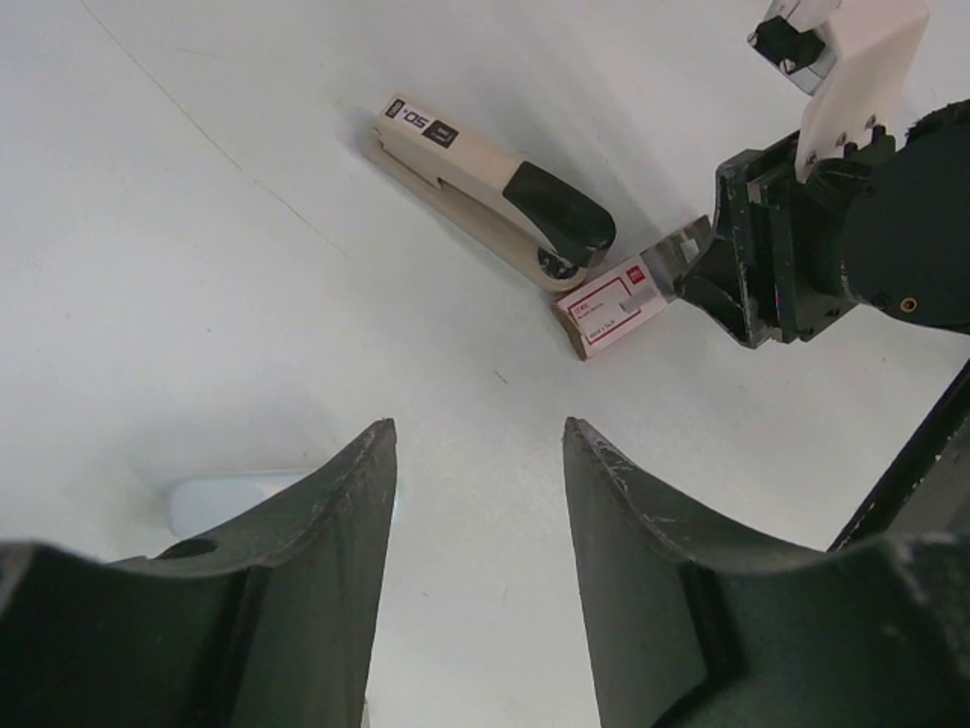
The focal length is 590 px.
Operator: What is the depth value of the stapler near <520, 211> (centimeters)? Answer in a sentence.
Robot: The distance from the camera to the stapler near <520, 211> is 31.7 centimeters.
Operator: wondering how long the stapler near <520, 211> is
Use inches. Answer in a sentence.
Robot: Along its longest axis, the stapler near <520, 211> measures 5.8 inches.
